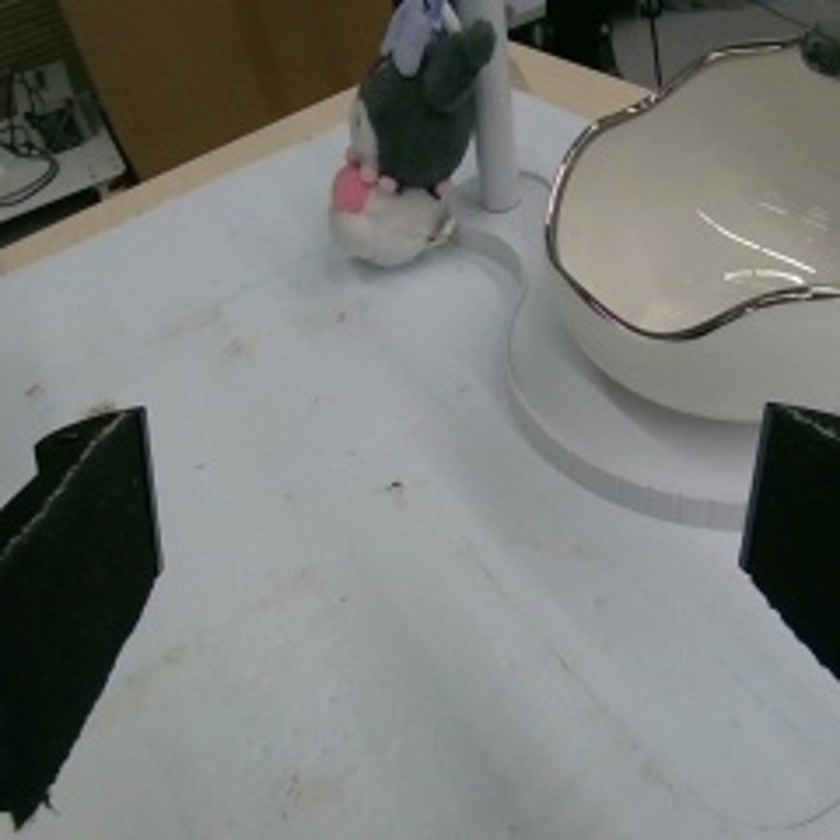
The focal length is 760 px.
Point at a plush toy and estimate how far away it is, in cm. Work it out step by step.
Position in the image: (414, 96)
Edges: (353, 119), (465, 146)
Size in the image = sqrt((465 - 353)**2 + (146 - 119)**2) = 115 px
Real size ~ 5.3 cm
Depth = focal length * real size / size in the image = 760 * 5.3 / 115 = 35.0 cm
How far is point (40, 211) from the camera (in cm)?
189.2
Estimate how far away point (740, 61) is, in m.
0.27
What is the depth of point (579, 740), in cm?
21.7
